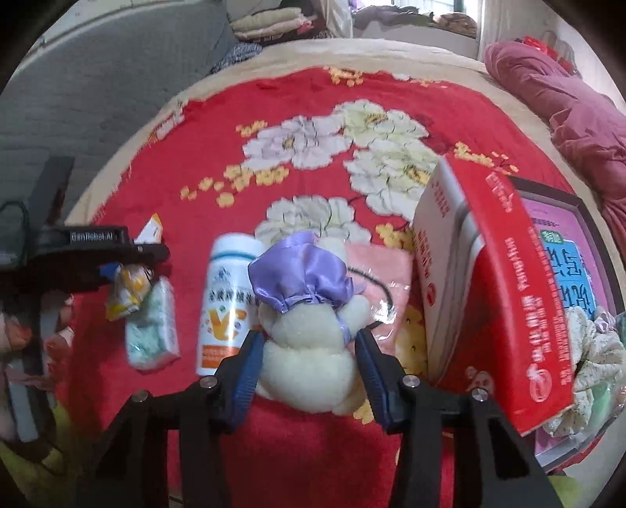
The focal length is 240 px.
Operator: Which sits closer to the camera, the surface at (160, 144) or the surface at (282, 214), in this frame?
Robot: surface at (282, 214)
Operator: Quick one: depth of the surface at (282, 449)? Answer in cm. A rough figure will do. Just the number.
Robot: 13
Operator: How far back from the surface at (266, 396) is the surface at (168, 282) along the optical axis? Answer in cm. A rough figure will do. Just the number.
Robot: 8
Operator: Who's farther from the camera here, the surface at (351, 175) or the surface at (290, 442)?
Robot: surface at (351, 175)
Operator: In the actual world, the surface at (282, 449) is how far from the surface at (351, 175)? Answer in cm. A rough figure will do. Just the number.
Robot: 26
